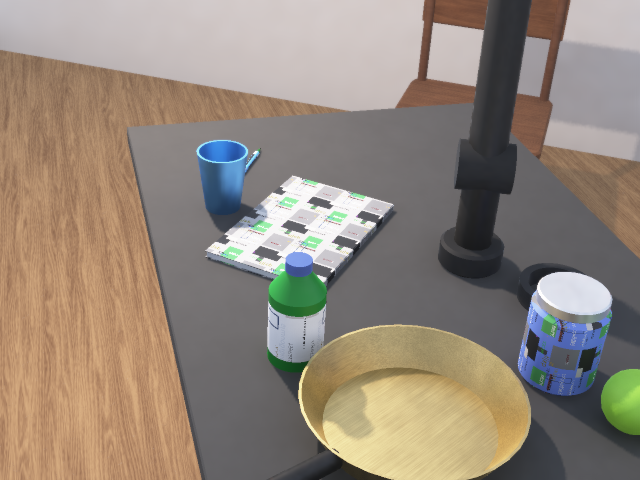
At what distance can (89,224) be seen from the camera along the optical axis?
289.9 cm

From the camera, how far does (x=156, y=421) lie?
7.110 feet

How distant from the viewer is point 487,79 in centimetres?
109.5

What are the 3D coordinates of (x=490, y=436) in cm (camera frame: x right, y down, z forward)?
(17.9, 20.6, 95.3)

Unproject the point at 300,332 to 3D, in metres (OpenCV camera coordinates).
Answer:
(-0.021, 0.102, 0.999)

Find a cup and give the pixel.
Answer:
(222, 175)

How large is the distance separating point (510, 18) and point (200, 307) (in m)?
0.508

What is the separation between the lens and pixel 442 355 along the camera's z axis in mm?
1033

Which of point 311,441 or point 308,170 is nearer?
point 311,441

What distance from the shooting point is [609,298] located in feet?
3.215

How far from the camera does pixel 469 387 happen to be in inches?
39.92

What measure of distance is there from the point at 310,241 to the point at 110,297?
57.47 inches

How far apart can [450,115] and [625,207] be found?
1730 mm

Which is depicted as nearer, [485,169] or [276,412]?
[276,412]

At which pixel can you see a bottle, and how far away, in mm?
(295,314), 986 mm

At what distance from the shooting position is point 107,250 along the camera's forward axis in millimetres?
2778

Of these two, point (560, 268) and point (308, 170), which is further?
point (308, 170)

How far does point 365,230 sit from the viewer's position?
127.8cm

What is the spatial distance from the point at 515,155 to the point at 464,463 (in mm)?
406
